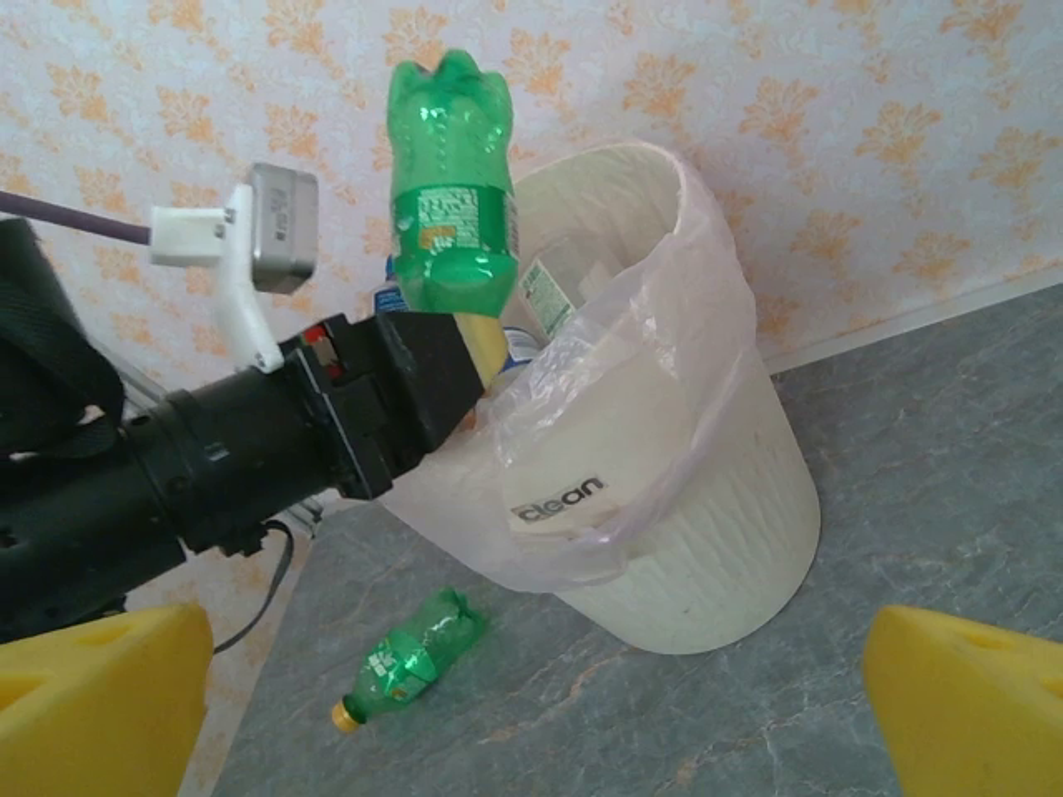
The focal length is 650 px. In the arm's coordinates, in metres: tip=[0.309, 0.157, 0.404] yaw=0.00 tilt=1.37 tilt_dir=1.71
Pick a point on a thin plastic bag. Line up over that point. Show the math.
Thin plastic bag: pixel (615, 382)
Where the gripper would land: below the picture
Offset right in the picture ≈ -0.022 m
Offset up in the picture ≈ 0.166 m
Picture right, in the arm's axes = (cos(yaw), sin(yaw)) = (cos(0.00), sin(0.00)) = (1.000, 0.000)
Picture up, in the arm's axes = (-sin(yaw), cos(yaw)) = (0.000, 1.000)
Move = offset right × picture right + offset up × picture up = -0.022 × (1.000, 0.000) + 0.166 × (0.000, 1.000) = (-0.022, 0.166) m
Goal = tip + move = (0.309, 0.157) + (-0.022, 0.166) = (0.287, 0.323) m
Distance to move = √((-0.022)² + 0.166²) = 0.167 m
Already lined up (within 0.02 m)? 0.167 ≥ 0.02, so no
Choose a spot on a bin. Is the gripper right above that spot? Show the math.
Bin: pixel (731, 548)
Where the gripper would land: below the picture
Offset right in the picture ≈ -0.039 m
Offset up in the picture ≈ 0.202 m
Picture right, in the arm's axes = (cos(yaw), sin(yaw)) = (cos(0.00), sin(0.00)) = (1.000, 0.000)
Picture up, in the arm's axes = (-sin(yaw), cos(yaw)) = (0.000, 1.000)
Move = offset right × picture right + offset up × picture up = -0.039 × (1.000, 0.000) + 0.202 × (0.000, 1.000) = (-0.039, 0.202) m
Goal = tip + move = (0.309, 0.157) + (-0.039, 0.202) = (0.270, 0.359) m
Distance to move = √((-0.039)² + 0.202²) = 0.206 m
Lined up (within 0.02 m)? 0.206 ≥ 0.02, so no
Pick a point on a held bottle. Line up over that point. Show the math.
Held bottle: pixel (445, 183)
Where the gripper would land: below the picture
Offset right in the picture ≈ -0.049 m
Offset up in the picture ≈ 0.233 m
Picture right, in the arm's axes = (cos(yaw), sin(yaw)) = (cos(0.00), sin(0.00)) = (1.000, 0.000)
Picture up, in the arm's axes = (-sin(yaw), cos(yaw)) = (0.000, 1.000)
Move = offset right × picture right + offset up × picture up = -0.049 × (1.000, 0.000) + 0.233 × (0.000, 1.000) = (-0.049, 0.233) m
Goal = tip + move = (0.309, 0.157) + (-0.049, 0.233) = (0.260, 0.390) m
Distance to move = √((-0.049)² + 0.233²) = 0.238 m
Already lined up (within 0.02 m)? 0.238 ≥ 0.02, so no
